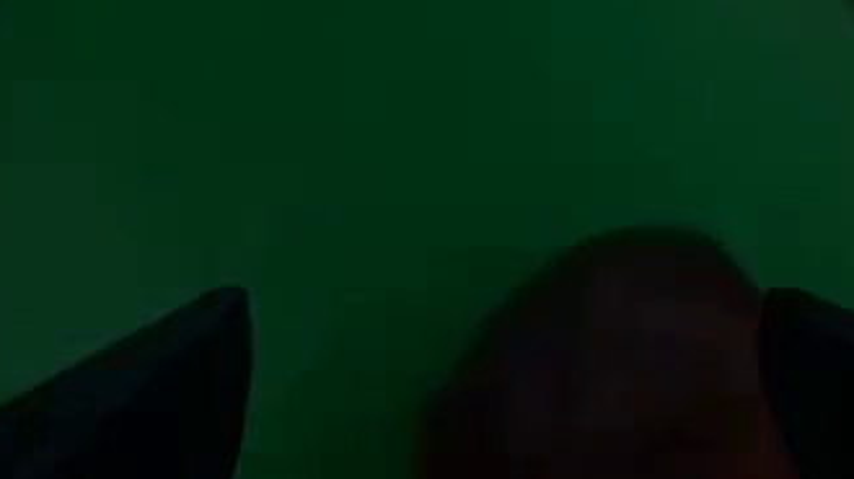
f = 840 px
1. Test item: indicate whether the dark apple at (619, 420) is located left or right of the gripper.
Right
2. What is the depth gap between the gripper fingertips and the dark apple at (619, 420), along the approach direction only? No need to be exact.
2 cm
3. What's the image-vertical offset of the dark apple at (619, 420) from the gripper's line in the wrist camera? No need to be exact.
3 cm down
